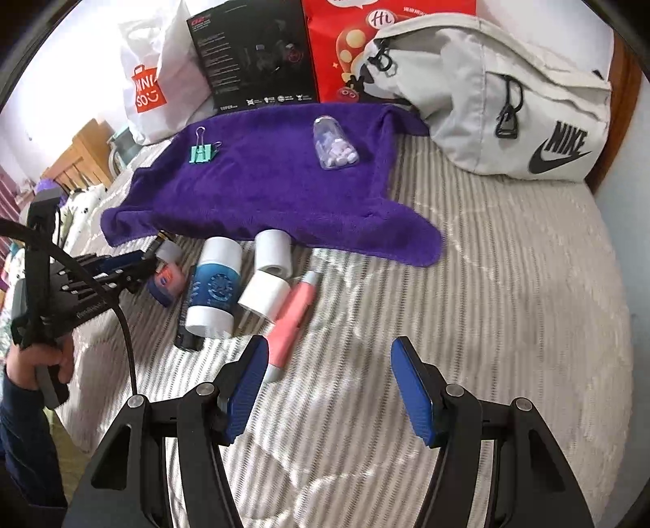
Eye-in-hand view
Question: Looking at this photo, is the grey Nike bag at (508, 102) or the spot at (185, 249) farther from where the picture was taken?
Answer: The spot at (185, 249)

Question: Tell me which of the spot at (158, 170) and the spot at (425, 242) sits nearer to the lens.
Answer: The spot at (425, 242)

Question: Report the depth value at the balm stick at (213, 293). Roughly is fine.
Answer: 6 inches

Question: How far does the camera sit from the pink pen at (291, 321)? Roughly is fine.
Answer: 7 inches

